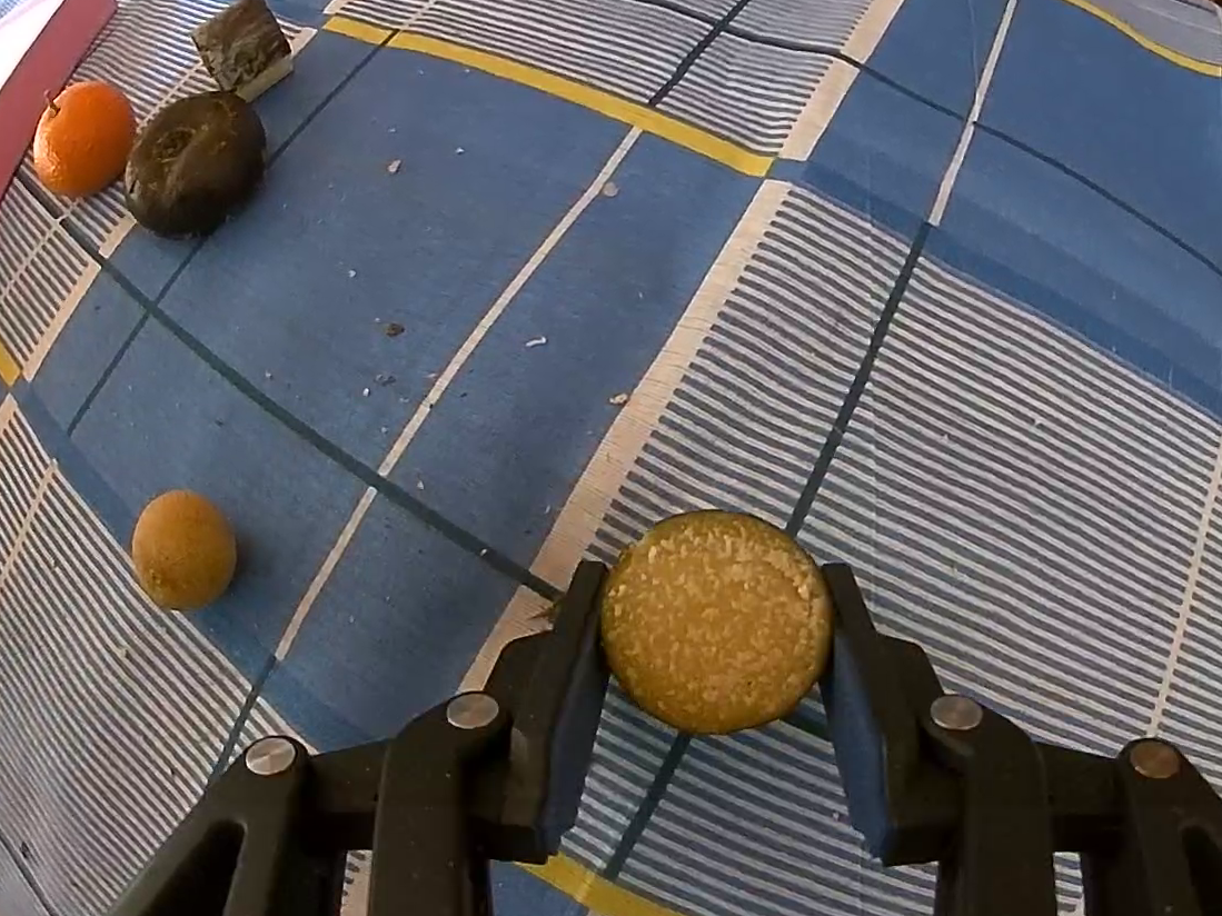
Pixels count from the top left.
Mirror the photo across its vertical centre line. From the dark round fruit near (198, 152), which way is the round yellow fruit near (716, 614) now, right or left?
left

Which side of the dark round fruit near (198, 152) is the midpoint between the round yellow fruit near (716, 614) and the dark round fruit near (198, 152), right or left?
right

